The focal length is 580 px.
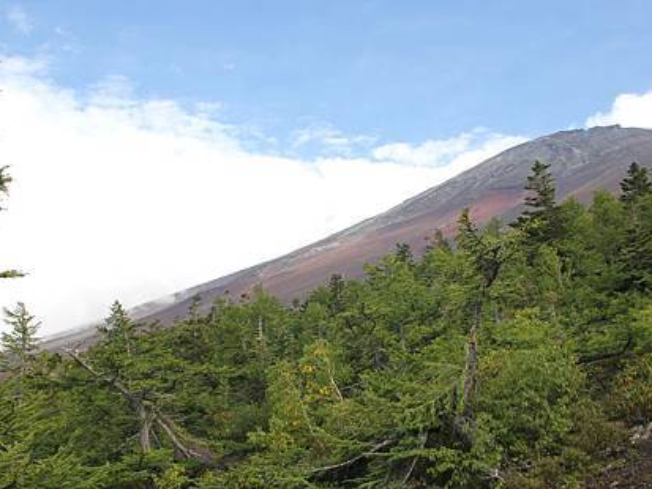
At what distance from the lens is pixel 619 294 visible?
22.2m

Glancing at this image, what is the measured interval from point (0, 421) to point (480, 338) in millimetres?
12968

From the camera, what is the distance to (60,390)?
24.4m

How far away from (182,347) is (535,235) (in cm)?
2208

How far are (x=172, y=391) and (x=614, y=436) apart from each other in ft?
68.8

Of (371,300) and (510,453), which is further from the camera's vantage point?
(371,300)

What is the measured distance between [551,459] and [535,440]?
86 centimetres

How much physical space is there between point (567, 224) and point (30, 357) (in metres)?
29.0

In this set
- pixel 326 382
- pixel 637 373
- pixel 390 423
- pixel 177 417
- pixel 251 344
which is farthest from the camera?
pixel 251 344

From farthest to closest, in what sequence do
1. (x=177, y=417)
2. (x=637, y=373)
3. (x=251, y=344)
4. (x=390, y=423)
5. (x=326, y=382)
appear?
(x=251, y=344) → (x=177, y=417) → (x=326, y=382) → (x=637, y=373) → (x=390, y=423)

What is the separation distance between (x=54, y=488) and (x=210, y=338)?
29881 mm

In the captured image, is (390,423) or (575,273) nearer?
(390,423)

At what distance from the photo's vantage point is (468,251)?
12.8m

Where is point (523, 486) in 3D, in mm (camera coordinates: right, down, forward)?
(4181, 5140, 11961)

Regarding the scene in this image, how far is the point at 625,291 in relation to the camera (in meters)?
24.3

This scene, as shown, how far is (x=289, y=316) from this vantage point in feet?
132

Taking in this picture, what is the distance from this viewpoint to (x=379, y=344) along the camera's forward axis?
28.0 metres

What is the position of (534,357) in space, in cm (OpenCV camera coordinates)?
(507, 275, 1385)

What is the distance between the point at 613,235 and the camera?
2884 centimetres

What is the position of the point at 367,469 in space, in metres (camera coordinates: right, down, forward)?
(0.99, 5.42, 13.71)

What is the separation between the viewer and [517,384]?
13.9 metres

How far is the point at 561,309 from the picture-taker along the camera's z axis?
22.4 metres

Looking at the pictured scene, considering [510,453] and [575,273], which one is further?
[575,273]
